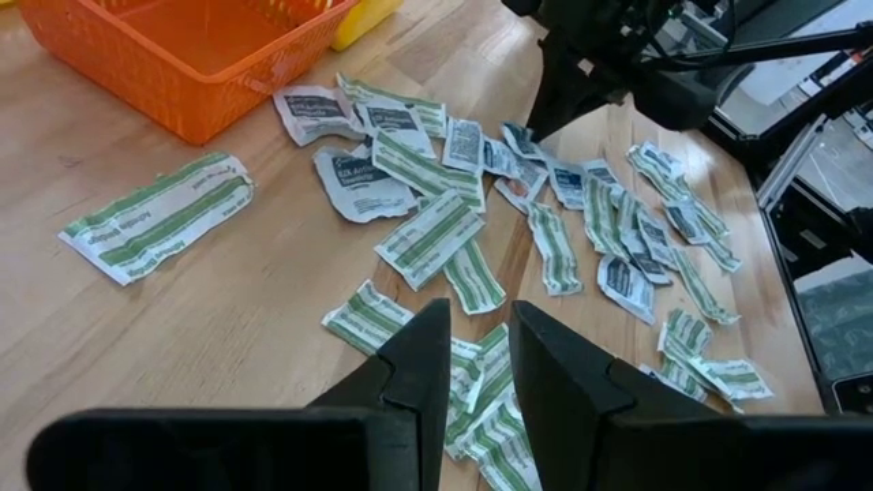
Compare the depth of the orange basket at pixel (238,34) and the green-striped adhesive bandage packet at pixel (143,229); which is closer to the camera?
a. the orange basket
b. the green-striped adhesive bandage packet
b. the green-striped adhesive bandage packet
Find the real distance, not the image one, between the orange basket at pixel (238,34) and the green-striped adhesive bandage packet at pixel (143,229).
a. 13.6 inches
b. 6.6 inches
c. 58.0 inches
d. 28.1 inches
b. 6.6 inches
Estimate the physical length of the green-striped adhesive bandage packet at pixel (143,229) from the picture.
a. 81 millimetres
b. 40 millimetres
a. 81 millimetres
